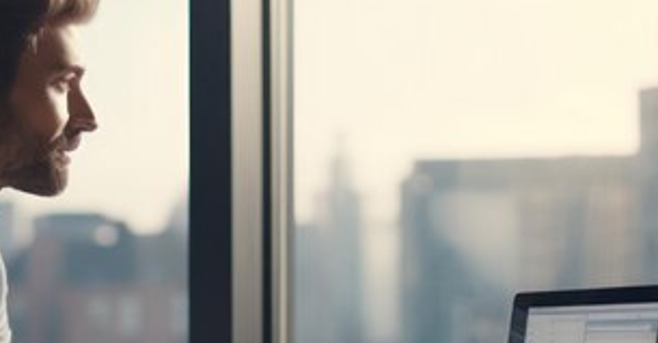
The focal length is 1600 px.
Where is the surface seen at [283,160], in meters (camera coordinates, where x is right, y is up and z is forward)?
(-0.07, 0.02, 2.46)

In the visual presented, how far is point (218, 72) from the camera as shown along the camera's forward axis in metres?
2.38

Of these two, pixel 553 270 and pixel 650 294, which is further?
pixel 553 270

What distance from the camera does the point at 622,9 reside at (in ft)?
9.13

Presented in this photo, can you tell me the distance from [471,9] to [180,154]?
0.55 metres

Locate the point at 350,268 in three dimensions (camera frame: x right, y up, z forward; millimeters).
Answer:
(34, -154, 2530)

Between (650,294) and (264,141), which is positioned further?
(264,141)

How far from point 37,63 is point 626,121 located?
1114 mm

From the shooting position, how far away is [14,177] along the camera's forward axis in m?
2.07

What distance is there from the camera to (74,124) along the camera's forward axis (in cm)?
214

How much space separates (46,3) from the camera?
6.87 feet

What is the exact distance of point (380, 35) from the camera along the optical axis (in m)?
2.57

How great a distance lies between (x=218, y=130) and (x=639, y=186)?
812 mm

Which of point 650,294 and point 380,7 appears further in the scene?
point 380,7

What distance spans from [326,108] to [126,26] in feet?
1.12

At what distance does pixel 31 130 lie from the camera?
2092 millimetres

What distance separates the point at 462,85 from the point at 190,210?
52 centimetres

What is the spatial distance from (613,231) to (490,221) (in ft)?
0.82

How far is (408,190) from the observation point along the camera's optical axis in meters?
2.56

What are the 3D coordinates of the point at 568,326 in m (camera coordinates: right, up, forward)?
(0.31, -0.20, 2.09)

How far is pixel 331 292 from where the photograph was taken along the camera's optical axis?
2.51 meters
